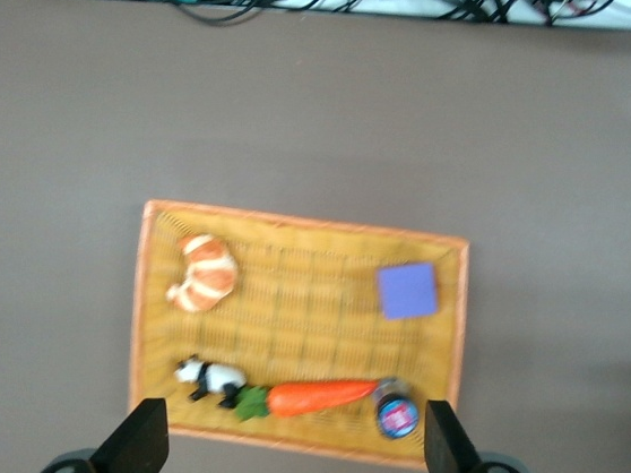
(1) Side of the small bottle with respect to the end effector: left or right?
Solution: right
(2) In the approach direction, what's the distance between the fingertips and the basket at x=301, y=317? A rough figure will do.
Solution: 43 cm
(3) distance camera the small bottle
A rough figure will do.
Solution: 50 cm
